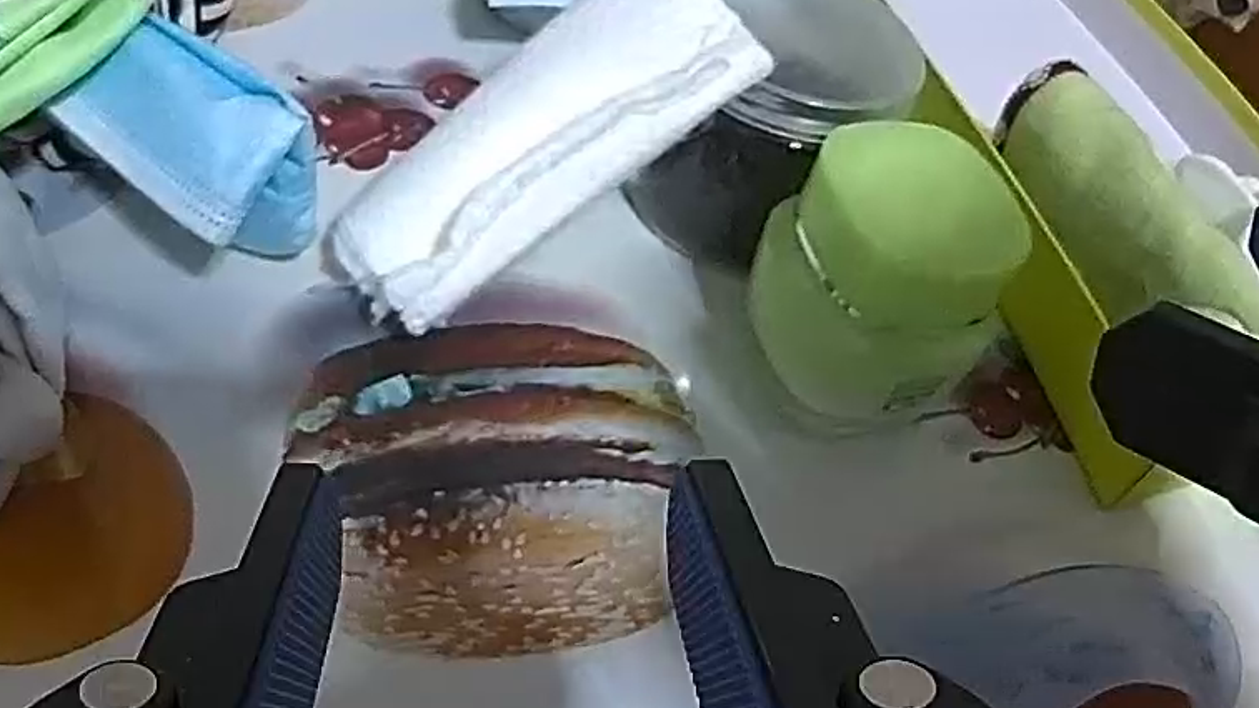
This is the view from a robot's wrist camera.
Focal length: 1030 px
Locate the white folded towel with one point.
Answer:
(x=548, y=134)
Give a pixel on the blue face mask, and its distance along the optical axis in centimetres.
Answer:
(x=192, y=134), 21.0 centimeters
